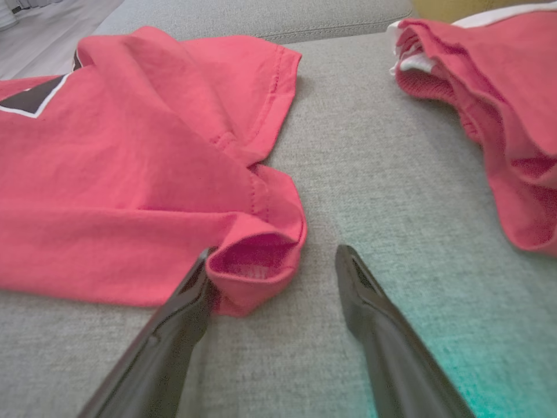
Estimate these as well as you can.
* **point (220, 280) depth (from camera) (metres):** 0.085
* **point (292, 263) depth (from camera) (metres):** 0.094
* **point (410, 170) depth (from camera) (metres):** 0.126
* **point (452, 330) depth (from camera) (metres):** 0.081
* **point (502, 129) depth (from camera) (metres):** 0.101
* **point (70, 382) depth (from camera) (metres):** 0.079
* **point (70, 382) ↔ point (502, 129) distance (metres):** 0.164
